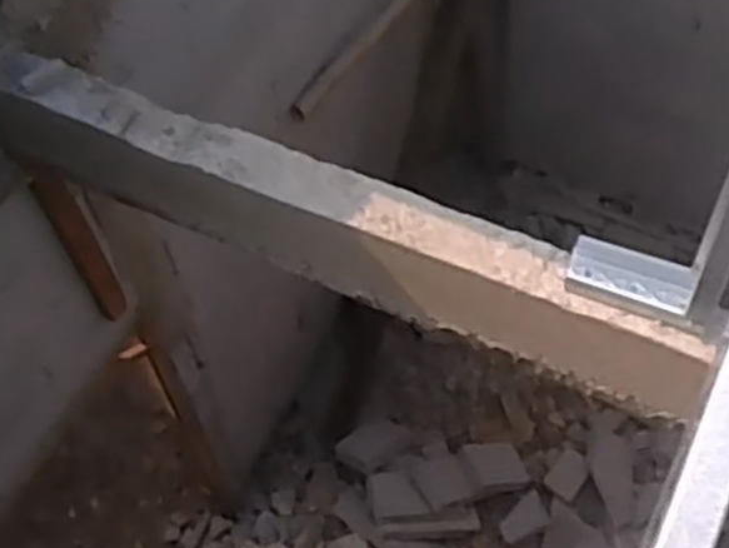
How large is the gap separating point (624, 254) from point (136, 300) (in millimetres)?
1514

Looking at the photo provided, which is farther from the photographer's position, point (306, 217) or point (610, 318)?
point (306, 217)

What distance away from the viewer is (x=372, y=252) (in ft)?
4.67

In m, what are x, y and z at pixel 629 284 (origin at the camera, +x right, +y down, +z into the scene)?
(0.371, 0.014, 1.318)

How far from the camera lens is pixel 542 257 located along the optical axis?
1.34 meters

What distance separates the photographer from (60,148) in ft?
5.36

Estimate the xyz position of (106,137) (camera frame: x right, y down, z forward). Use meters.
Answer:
(-0.424, -0.225, 1.499)

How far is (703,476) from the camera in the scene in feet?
2.01

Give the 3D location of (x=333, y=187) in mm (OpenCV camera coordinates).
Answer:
(-48, -132, 1398)

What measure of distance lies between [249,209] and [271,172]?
0.271ft

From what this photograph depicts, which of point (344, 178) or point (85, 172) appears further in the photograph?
point (85, 172)

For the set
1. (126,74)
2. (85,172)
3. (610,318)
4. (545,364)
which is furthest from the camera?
(126,74)

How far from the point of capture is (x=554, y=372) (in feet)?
4.79

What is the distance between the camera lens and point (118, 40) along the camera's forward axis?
1922 millimetres

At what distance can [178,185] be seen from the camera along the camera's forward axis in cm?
153.2

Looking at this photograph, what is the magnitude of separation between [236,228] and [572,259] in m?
0.56

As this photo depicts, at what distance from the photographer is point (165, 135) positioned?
148.2cm

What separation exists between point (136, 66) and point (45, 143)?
453 mm

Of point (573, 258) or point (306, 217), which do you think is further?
point (306, 217)

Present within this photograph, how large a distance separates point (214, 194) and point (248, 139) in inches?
4.48

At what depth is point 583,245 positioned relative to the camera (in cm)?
134.7

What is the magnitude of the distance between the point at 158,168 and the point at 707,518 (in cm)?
109.6

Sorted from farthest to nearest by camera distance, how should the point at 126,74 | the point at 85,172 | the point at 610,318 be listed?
1. the point at 126,74
2. the point at 85,172
3. the point at 610,318
